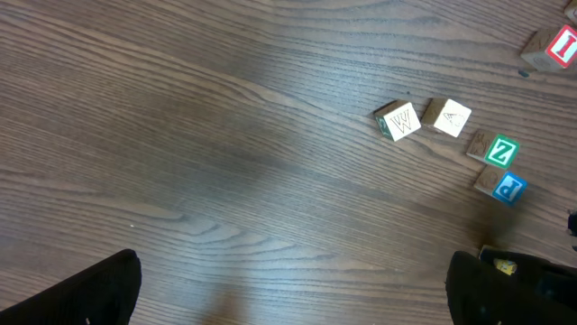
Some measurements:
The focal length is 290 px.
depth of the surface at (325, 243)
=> 350 mm
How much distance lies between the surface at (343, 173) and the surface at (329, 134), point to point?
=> 48 mm
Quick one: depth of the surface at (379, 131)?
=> 321 mm
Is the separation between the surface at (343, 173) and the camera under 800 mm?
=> yes
